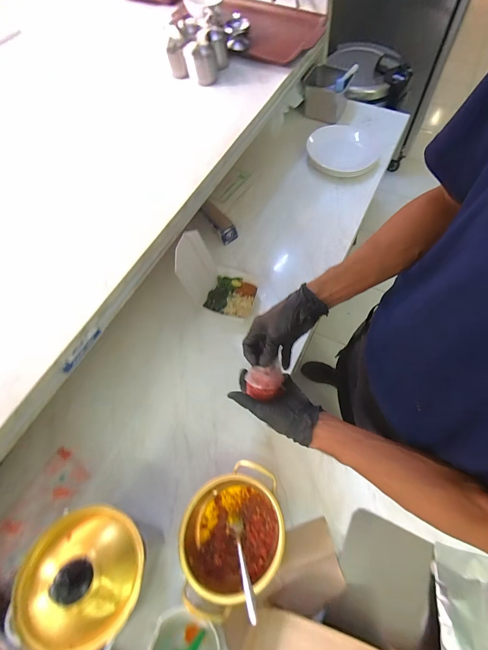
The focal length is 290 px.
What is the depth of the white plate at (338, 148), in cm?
98.1
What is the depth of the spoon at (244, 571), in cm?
48.5
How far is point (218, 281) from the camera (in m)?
0.632
